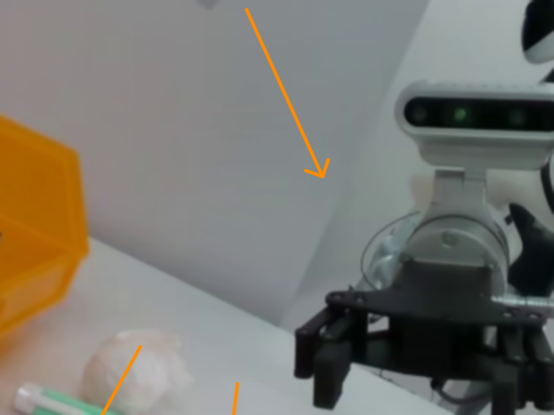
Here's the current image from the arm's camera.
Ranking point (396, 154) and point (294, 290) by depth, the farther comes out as point (396, 154).
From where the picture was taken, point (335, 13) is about 83 cm away.
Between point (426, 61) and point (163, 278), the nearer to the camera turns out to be point (163, 278).
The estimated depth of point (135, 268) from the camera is 82 cm.
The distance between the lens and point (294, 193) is 86 cm.
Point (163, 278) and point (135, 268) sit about 3 cm from each other.
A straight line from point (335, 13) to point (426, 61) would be 177 cm long.
